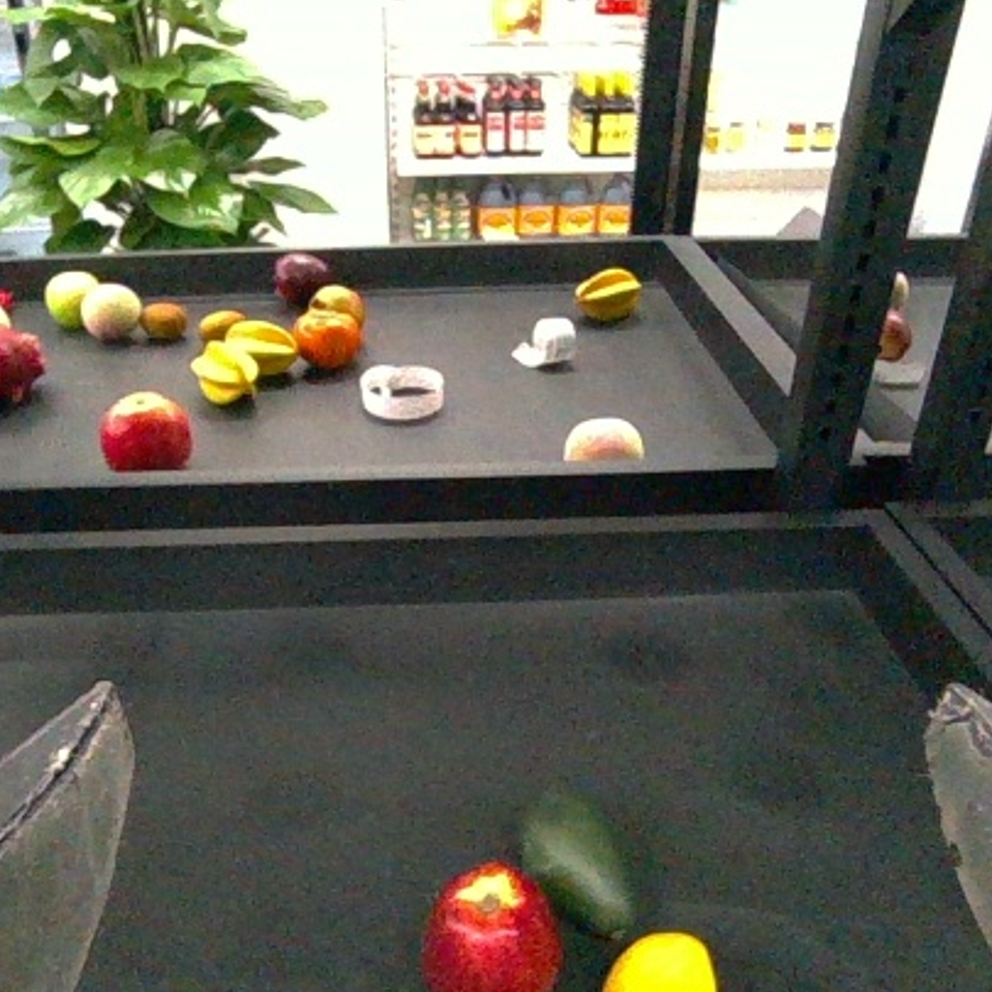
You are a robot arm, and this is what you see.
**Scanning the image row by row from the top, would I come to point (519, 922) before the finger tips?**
no

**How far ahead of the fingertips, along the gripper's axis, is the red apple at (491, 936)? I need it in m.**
0.241 m

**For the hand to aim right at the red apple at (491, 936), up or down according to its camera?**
down

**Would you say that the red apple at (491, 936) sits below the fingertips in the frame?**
yes

